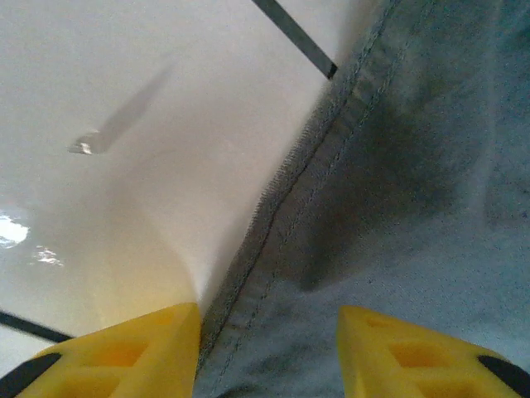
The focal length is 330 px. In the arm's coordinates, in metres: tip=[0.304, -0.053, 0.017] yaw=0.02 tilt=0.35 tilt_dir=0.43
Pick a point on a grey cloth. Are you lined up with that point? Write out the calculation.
Grey cloth: pixel (394, 211)
Where the gripper would land: (259, 302)
Error right in the image ≈ 0.045 m
Error up in the image ≈ 0.026 m
Image right, in the arm's axes = (cos(yaw), sin(yaw)) = (cos(0.02), sin(0.02)) = (1.000, 0.020)
Image up, in the arm's axes = (-sin(yaw), cos(yaw)) = (-0.020, 1.000)
Move = error right · image right + error up · image up = 0.045 · (1.000, 0.020) + 0.026 · (-0.020, 1.000) = (0.044, 0.027) m
Goal = tip + move = (0.304, -0.053) + (0.044, 0.027) = (0.348, -0.026) m
Distance to move = √(0.044² + 0.027²) = 0.052 m
Lined up (within 0.02 m)? 0.052 ≥ 0.02, so no
